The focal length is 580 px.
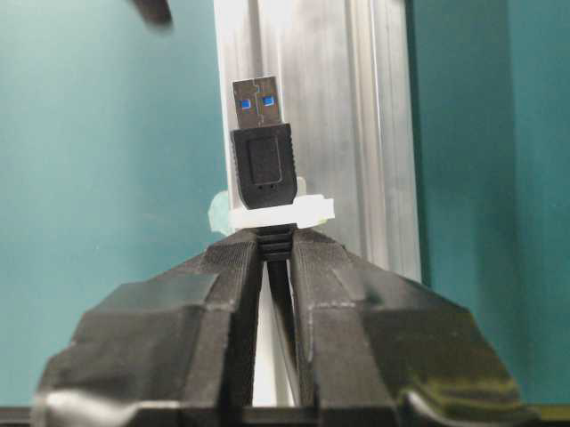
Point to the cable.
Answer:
(278,303)

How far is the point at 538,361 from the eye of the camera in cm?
21.2

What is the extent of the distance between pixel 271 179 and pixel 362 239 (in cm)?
6.5

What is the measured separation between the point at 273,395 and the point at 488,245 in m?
0.093

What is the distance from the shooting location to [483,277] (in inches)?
8.26

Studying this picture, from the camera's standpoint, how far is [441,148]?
20.7 centimetres

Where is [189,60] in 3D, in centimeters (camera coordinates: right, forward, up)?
(-3.2, 20.4, 5.7)

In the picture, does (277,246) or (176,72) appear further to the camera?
(176,72)

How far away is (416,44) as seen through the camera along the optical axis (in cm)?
20.4

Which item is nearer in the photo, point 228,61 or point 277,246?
point 277,246

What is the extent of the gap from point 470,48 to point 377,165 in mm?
53

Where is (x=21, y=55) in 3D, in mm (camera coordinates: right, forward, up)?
(-91, 204, 59)

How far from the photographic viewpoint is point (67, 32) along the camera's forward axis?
0.203m

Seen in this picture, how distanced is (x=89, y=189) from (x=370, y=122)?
0.102 metres

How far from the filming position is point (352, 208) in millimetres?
203

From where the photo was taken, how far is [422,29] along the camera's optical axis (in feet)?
0.666

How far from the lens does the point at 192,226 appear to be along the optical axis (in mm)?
208
